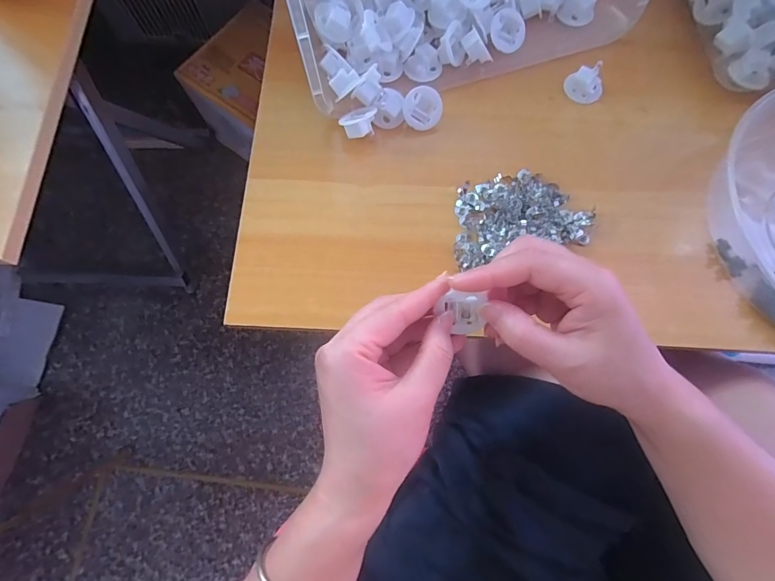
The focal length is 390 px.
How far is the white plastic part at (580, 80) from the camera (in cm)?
35.5
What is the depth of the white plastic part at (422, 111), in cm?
34.0
